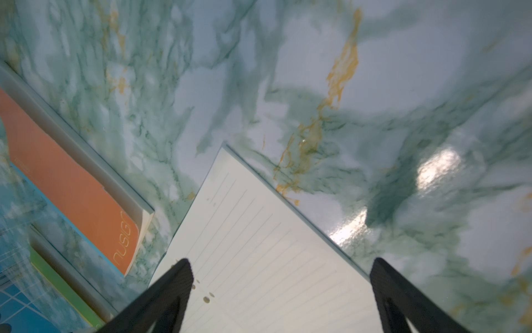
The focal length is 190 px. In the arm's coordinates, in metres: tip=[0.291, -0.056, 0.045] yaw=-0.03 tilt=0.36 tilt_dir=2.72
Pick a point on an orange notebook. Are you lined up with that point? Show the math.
Orange notebook: at (65, 183)
Where the gripper would land: (292, 224)
Error right in the image ≈ -0.260 m
Error up in the image ≈ -0.010 m (measured parallel to the ground, though from here the point appears above the landing spot)
Image right, in the arm's axes = (cos(yaw), sin(yaw)) = (cos(-0.03), sin(-0.03)) = (1.000, -0.030)
Image up, in the arm's axes = (-sin(yaw), cos(yaw)) = (0.030, 1.000)
Move = error right × image right + error up × image up = -0.260 × (1.000, -0.030) + (-0.010) × (0.030, 1.000) = (-0.260, -0.002) m
Goal = tip + move = (0.291, -0.056) + (-0.260, -0.002) = (0.031, -0.058) m
Length of the move = √((-0.260)² + (-0.002)²) = 0.260 m
Lined up (within 0.02 m)? 0.260 ≥ 0.02, so no
